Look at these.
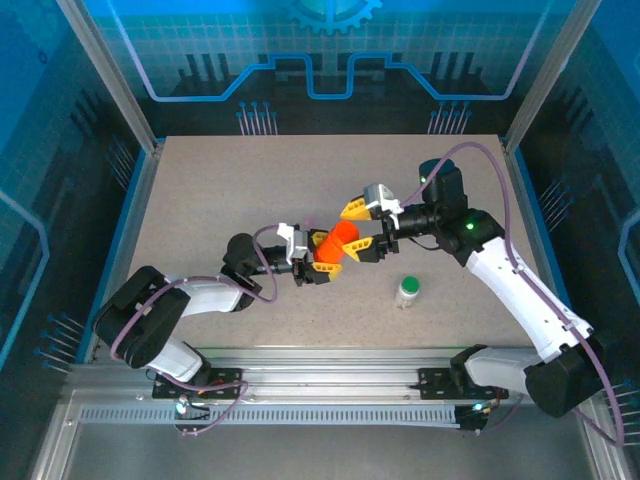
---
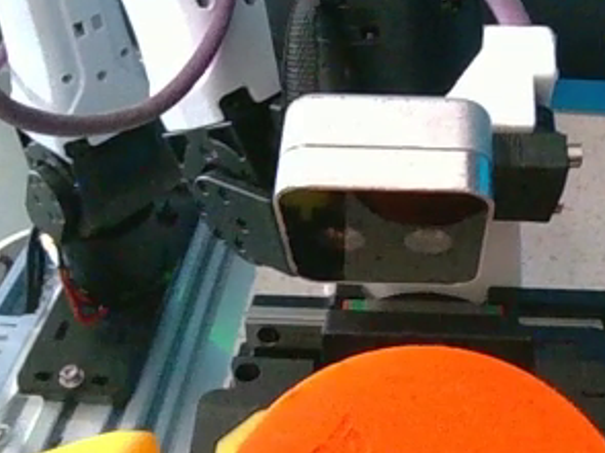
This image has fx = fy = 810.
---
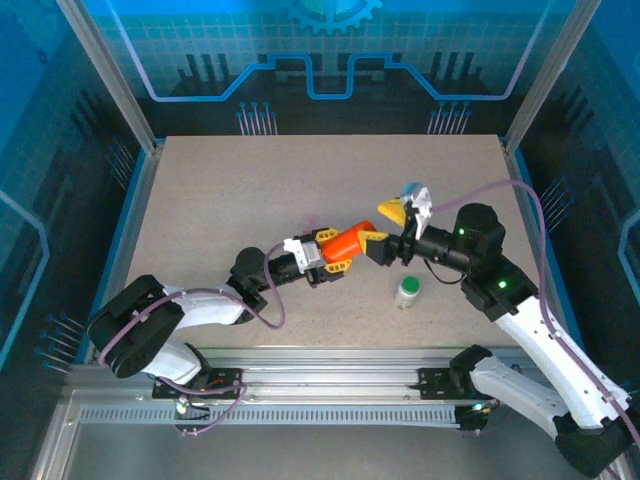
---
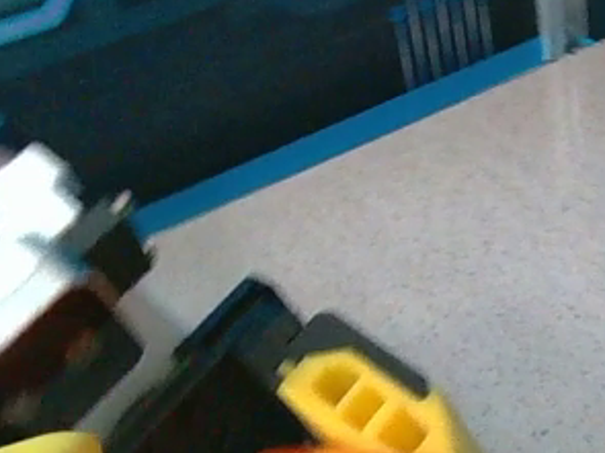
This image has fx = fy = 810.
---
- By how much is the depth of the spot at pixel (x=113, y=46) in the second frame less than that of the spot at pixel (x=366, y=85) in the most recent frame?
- 454 millimeters
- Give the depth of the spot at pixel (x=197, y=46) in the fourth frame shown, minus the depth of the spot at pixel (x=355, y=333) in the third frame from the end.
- 594 millimeters
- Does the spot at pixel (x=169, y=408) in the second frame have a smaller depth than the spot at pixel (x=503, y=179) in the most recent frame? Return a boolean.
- true
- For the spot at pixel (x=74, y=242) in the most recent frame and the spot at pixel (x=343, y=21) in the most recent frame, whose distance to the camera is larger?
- the spot at pixel (x=343, y=21) in the most recent frame
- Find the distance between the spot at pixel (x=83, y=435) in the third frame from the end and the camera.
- 491 millimeters
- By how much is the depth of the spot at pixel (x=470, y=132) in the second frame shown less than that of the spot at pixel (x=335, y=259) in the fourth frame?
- 539 millimeters
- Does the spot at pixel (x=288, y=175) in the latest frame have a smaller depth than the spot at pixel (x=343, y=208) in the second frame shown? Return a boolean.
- false
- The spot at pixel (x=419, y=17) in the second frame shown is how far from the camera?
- 226 millimeters
